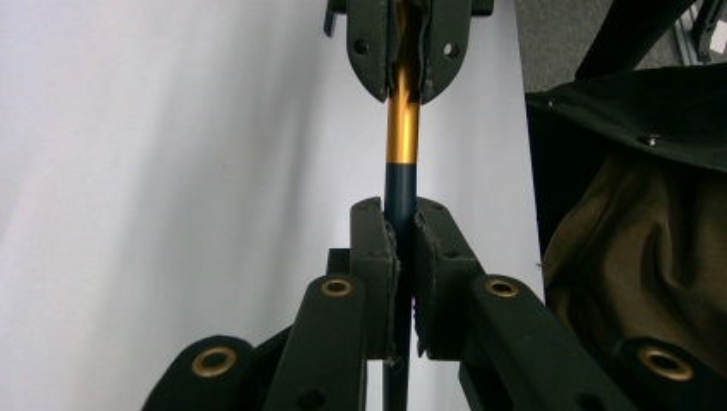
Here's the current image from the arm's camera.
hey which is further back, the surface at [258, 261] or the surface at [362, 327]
the surface at [258, 261]
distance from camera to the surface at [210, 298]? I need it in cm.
about 18.5 cm
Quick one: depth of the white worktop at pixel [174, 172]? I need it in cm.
about 20.4 cm
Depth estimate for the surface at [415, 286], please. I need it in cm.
about 9.5 cm
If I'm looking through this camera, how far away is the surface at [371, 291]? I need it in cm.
about 7.9 cm
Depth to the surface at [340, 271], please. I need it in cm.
about 8.5 cm
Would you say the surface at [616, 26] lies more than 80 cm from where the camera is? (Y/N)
N
